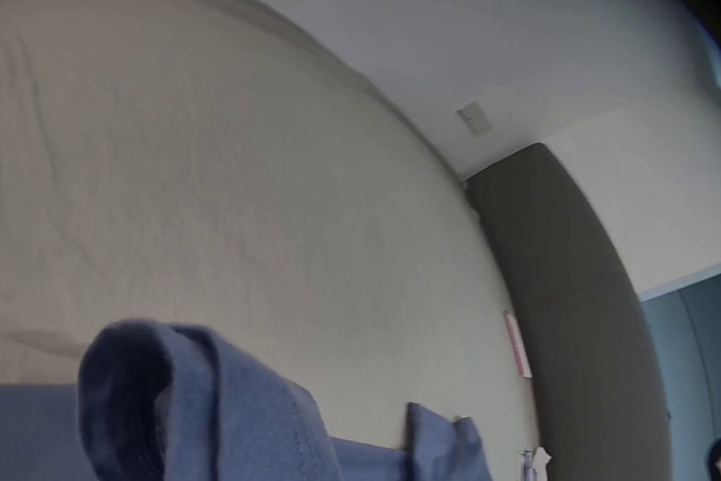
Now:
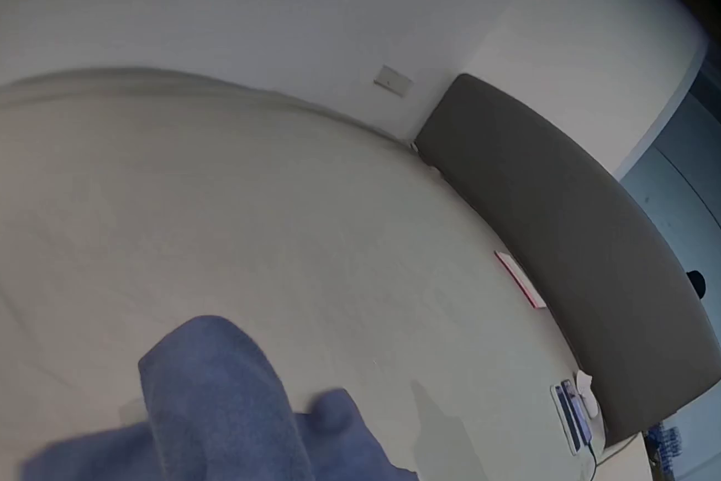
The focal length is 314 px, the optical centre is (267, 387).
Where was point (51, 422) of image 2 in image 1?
[50, 304]
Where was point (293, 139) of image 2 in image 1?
[372, 127]
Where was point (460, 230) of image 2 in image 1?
[483, 278]
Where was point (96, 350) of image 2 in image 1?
[136, 236]
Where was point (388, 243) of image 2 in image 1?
[431, 262]
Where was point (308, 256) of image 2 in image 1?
[369, 240]
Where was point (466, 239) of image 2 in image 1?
[486, 289]
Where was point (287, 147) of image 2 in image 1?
[366, 132]
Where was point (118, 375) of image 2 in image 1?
[156, 276]
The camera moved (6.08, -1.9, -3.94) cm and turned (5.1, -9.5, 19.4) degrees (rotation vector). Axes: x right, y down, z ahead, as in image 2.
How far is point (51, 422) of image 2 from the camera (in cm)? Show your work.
In image 1: (50, 304)
Lens distortion: too large to triangulate
Estimated depth ≈ 18.4 cm
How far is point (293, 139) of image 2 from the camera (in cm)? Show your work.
In image 1: (372, 127)
Lens distortion: too large to triangulate
Estimated depth ≈ 57.8 cm
